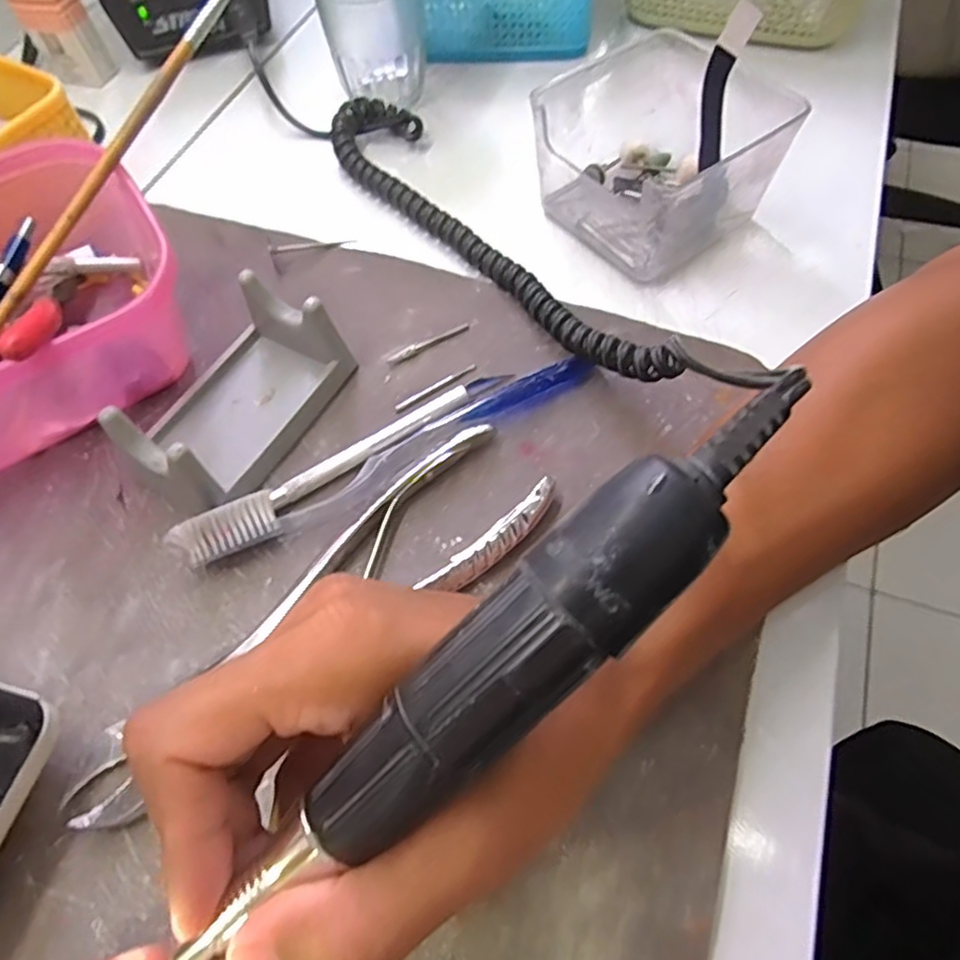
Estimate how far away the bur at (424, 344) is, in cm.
31.3
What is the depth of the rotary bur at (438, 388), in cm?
30.0
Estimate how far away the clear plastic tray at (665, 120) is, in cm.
33.3
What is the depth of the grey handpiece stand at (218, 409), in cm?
27.7
